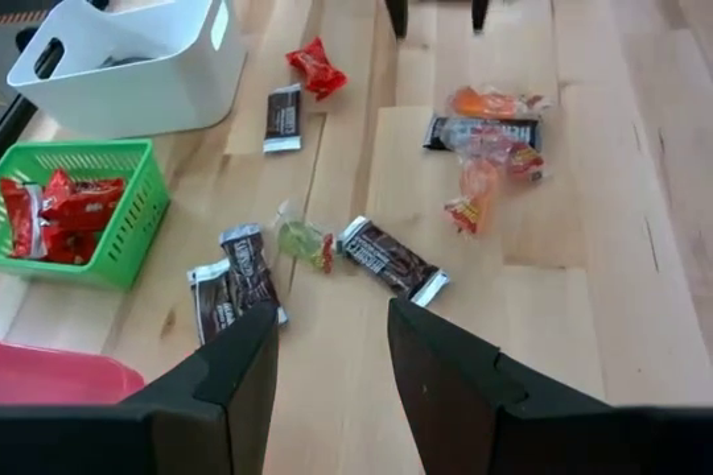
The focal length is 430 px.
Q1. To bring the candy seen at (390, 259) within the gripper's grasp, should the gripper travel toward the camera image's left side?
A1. no

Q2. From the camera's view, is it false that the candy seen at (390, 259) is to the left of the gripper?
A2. yes

